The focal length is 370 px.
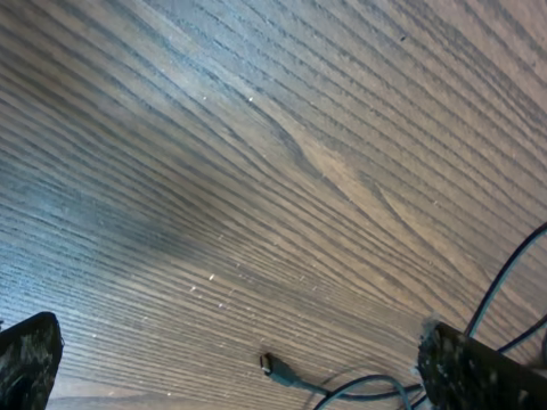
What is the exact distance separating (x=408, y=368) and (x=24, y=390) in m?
0.285

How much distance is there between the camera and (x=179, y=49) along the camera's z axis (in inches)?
5.29

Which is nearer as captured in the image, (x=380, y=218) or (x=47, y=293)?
(x=47, y=293)

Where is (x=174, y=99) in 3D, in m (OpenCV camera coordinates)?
(-0.038, -0.041, 0.141)

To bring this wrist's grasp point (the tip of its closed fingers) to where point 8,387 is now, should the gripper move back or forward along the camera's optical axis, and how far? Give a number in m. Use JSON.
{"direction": "back", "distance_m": 0.023}

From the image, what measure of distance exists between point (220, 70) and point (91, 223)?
0.081m

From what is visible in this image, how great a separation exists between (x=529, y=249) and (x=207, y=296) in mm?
250

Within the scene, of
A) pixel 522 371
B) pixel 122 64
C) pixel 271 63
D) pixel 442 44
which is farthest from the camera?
pixel 442 44

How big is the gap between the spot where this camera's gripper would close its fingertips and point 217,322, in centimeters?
10.8

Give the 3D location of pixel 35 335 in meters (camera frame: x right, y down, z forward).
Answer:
(-0.054, 0.030, 0.079)

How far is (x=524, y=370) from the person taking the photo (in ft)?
0.231

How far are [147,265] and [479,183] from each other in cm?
20.1

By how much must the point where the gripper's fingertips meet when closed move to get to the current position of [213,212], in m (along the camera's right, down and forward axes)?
(-0.019, -0.031, 0.073)

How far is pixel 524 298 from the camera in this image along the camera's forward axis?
32.4 centimetres

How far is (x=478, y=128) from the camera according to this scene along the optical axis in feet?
0.706

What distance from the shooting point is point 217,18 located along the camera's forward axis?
5.33 inches

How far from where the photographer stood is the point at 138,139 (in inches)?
5.56

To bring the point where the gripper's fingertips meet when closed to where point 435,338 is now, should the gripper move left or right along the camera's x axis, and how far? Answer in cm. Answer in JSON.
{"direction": "right", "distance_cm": 4.8}

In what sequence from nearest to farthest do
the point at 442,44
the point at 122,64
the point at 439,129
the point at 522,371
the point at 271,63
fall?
the point at 522,371
the point at 122,64
the point at 271,63
the point at 442,44
the point at 439,129

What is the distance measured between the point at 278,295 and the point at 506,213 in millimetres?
169

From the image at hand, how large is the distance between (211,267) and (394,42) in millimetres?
135

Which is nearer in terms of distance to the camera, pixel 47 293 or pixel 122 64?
pixel 122 64

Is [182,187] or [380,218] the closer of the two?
[182,187]

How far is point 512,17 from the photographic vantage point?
192 millimetres

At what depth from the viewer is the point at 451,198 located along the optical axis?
232 mm

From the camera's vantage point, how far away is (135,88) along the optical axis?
0.437ft

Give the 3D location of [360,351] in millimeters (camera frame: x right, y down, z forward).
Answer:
(60, 101, 260)
